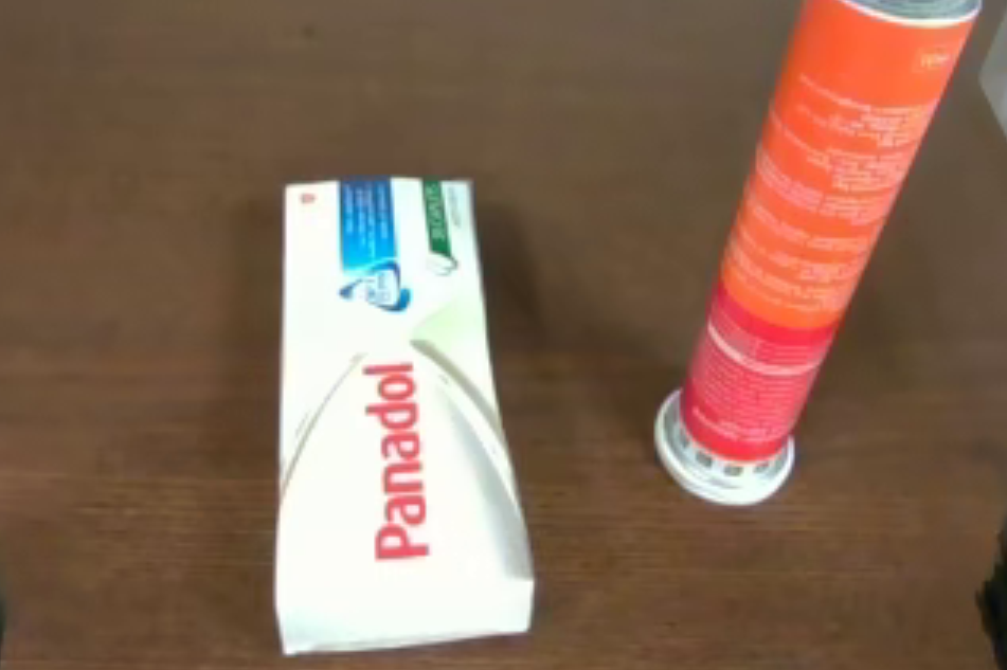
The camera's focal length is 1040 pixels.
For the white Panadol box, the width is 4.7 centimetres.
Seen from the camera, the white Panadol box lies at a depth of 21.1 centimetres.
